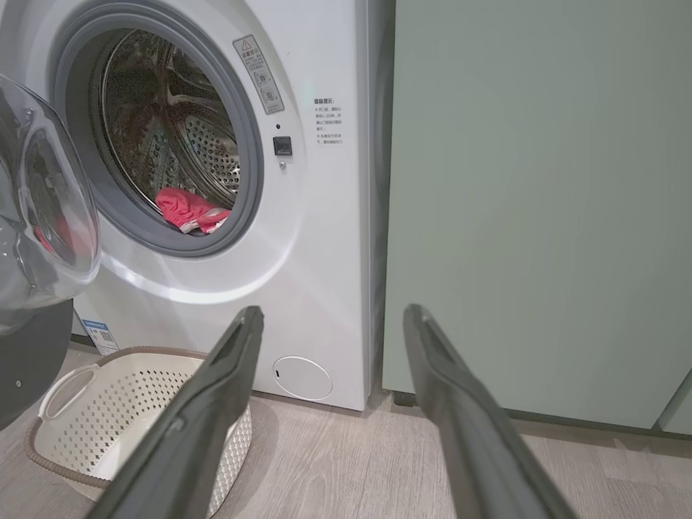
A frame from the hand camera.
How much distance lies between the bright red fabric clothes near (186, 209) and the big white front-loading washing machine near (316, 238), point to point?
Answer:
About 0.297 m.
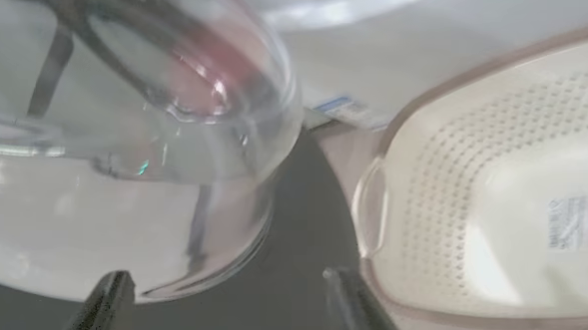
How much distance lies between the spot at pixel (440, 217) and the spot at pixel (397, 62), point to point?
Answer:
About 0.195 m.
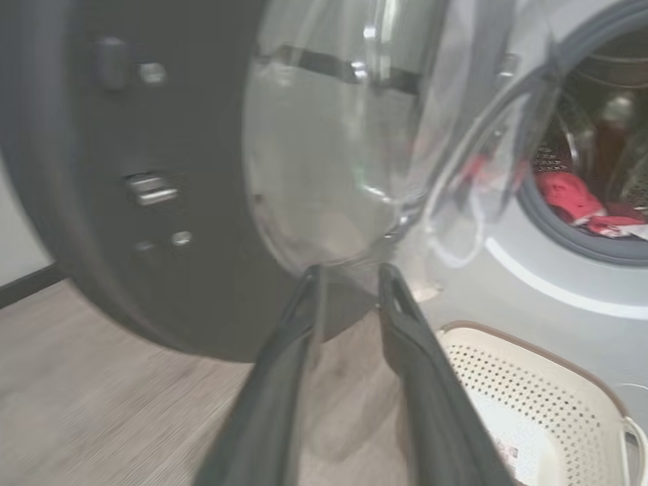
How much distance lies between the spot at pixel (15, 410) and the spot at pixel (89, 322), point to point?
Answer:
About 0.191 m.
